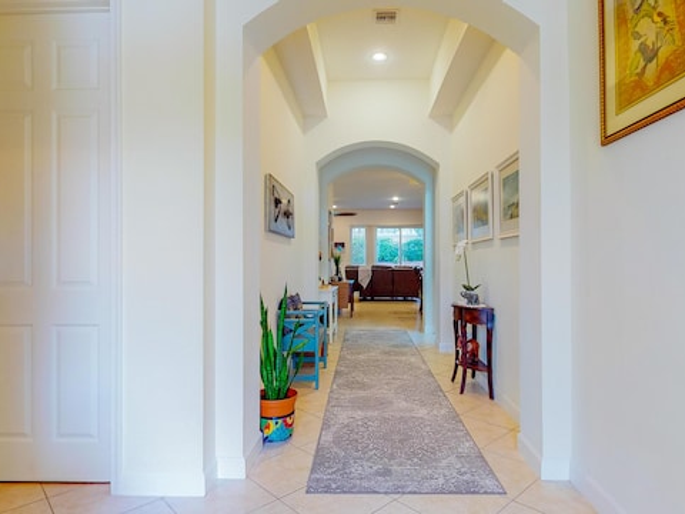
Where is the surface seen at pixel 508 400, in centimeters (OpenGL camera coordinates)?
(115, -99, -291)

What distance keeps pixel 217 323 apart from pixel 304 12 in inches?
63.8

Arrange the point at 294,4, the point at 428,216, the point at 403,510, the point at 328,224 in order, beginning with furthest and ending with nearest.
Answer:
1. the point at 328,224
2. the point at 428,216
3. the point at 294,4
4. the point at 403,510

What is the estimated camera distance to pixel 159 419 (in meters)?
1.95

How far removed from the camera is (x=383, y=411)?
297 centimetres

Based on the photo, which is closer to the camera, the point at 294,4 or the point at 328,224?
the point at 294,4

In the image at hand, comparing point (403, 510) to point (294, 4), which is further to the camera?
point (294, 4)

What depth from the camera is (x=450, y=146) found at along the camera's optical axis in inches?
189

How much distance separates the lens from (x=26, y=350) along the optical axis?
7.01ft

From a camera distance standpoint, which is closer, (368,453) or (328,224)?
(368,453)

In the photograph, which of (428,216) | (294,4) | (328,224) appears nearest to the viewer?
(294,4)

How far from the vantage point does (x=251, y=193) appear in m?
2.23

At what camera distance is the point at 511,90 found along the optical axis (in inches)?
110

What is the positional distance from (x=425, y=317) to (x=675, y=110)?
4992 mm

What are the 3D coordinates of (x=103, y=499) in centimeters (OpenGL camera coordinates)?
(-105, -107, -195)

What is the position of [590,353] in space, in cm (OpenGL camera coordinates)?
(109, -42, -182)

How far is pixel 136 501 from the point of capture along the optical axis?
75.3 inches

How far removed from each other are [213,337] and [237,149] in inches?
36.1

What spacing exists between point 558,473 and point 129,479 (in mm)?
1969

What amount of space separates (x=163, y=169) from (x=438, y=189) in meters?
3.70

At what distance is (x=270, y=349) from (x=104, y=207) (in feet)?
3.71

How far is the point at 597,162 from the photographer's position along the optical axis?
1.77 m

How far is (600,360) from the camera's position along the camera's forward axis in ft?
5.73
